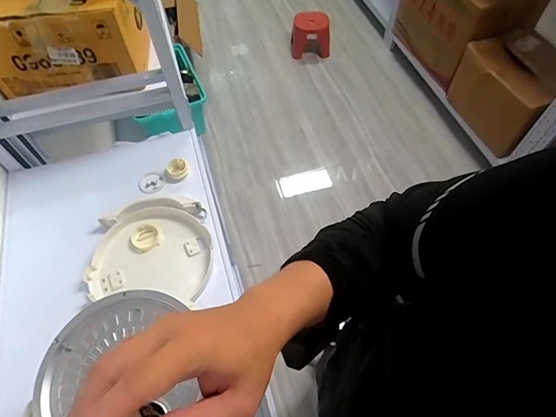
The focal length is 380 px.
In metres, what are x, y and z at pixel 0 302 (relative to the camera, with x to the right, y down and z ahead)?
(-0.477, 0.162, 0.647)

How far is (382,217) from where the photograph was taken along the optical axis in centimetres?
40.8

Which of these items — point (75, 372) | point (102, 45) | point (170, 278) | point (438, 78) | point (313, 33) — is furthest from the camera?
point (313, 33)

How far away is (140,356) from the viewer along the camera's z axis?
229 mm

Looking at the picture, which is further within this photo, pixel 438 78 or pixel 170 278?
pixel 438 78

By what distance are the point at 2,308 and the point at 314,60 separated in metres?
2.39

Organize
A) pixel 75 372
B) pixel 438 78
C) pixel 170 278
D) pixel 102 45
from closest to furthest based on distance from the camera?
pixel 75 372 < pixel 170 278 < pixel 102 45 < pixel 438 78

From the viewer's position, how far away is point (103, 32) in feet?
2.63

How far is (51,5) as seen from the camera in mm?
809

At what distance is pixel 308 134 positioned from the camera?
7.002 ft

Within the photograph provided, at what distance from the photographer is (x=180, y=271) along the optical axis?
2.208 feet

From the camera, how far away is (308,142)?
2.14 m

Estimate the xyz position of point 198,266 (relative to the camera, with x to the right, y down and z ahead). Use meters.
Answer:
(-0.143, 0.103, 0.673)

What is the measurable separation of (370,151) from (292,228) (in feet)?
2.19

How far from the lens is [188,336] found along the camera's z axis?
23.1 cm

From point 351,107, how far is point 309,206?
1001mm

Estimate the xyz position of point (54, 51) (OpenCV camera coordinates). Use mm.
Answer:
(-484, -340, 816)

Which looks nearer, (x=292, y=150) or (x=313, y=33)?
(x=292, y=150)

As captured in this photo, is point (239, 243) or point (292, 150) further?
point (292, 150)

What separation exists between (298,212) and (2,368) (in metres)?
1.37

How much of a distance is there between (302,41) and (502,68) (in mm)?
1364

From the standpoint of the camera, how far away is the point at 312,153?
7.085 ft

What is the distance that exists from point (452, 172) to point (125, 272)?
1.92 metres
